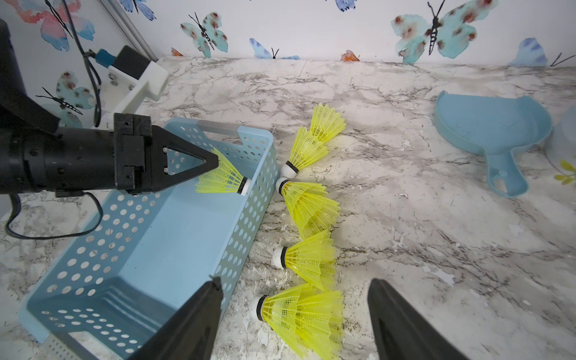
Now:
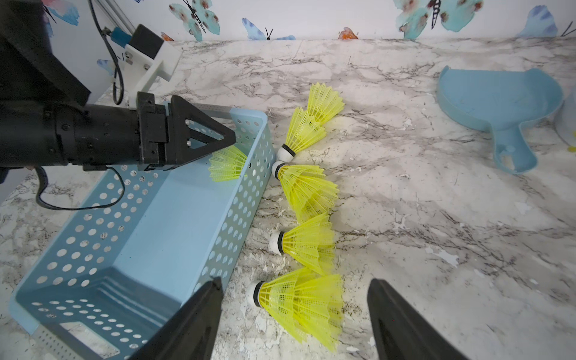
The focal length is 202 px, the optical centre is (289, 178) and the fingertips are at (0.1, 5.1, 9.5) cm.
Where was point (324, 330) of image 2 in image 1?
[325, 346]
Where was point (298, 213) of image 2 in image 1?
[301, 229]
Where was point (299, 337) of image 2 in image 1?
[300, 352]
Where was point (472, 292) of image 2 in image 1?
[468, 311]
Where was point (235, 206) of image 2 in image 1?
[241, 222]
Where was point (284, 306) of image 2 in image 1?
[286, 321]
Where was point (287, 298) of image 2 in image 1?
[290, 313]
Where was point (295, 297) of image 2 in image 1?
[298, 312]
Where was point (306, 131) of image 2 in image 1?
[310, 150]
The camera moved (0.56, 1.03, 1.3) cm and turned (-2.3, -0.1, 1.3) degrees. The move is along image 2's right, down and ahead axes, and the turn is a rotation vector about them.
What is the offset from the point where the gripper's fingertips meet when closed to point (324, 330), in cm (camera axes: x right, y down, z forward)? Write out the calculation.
Same point in image 1: (325, 346)
Lens distortion: small
Without the rotation = (325, 346) rotated by (2.3, 0.1, -1.3) degrees = (328, 332)
Disparity in x = 328 − 324 = 4 px, too small to triangulate
Estimated depth ≈ 18.6 cm
Right of the camera ≈ 3.3 cm
Down from the camera ≈ 13.1 cm
From the fingertips = (right, down, depth) − fingertips = (3.3, 13.1, 18.6) − (0.1, 5.1, 9.5) = (3.2, 8.0, 9.1) cm
If I closed now, would that point be between the fingertips? no
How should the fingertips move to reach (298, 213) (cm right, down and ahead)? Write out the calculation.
Same point in image 1: (301, 229)
Lens distortion: small
Without the rotation = (301, 229) rotated by (2.3, 0.1, -1.3) degrees = (302, 220)
Disparity in y = 220 − 213 = 7 px, too small to triangulate
Estimated depth ≈ 24.3 cm
Right of the camera ≈ 1.1 cm
Down from the camera ≈ 3.9 cm
From the fingertips = (right, down, depth) − fingertips = (1.1, 3.9, 24.3) − (0.1, 5.1, 9.5) = (1.0, -1.2, 14.8) cm
If I closed now, would that point be between the fingertips? no
